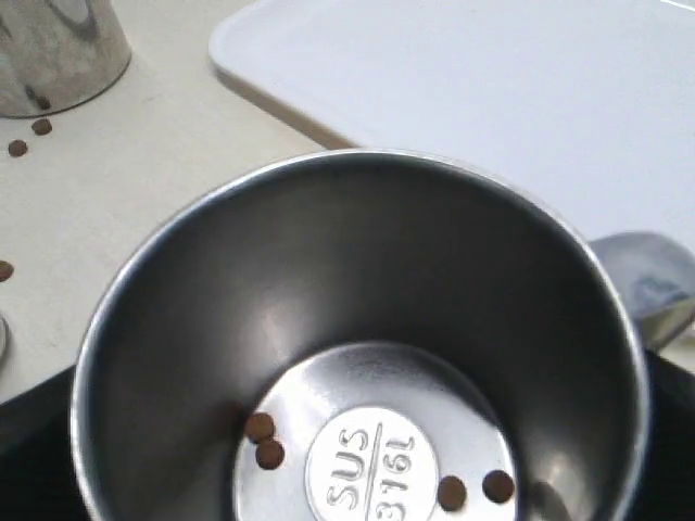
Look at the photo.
The estimated depth of pixel x=675, y=70 from the camera is 25.8 cm.
The range from the camera to pixel x=635, y=170 is 21.7 cm.
Looking at pixel x=684, y=437 and pixel x=76, y=20, the camera sits closer to pixel x=684, y=437.
